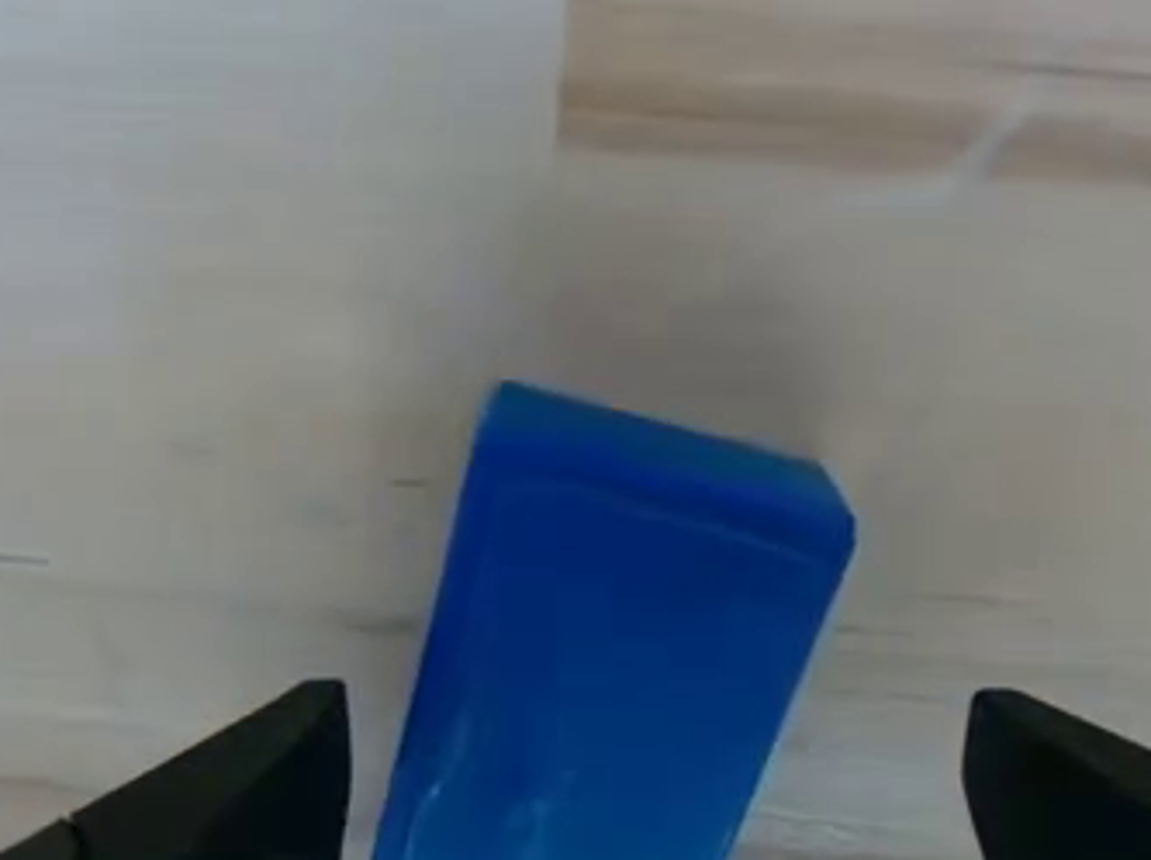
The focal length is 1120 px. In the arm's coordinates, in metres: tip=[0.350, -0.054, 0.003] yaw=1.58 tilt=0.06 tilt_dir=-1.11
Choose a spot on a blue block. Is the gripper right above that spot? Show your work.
Blue block: at (603, 706)
Spot straight below the gripper: (663, 729)
Offset right in the image ≈ -0.006 m
Offset up in the image ≈ 0.002 m
Image right, in the arm's axes = (cos(yaw), sin(yaw)) = (cos(1.58), sin(1.58)) = (-0.009, 1.000)
Image up, in the arm's axes = (-sin(yaw), cos(yaw)) = (-1.000, -0.009)
Move = offset right × image right + offset up × image up = -0.006 × (-0.009, 1.000) + 0.002 × (-1.000, -0.009) = (-0.002, -0.006) m
New position = tip + move = (0.350, -0.054) + (-0.002, -0.006) = (0.348, -0.060) m
Distance to move = √((-0.002)² + (-0.006)²) = 0.006 m
Lined up (within 0.02 m)? 0.006 < 0.02, so yes
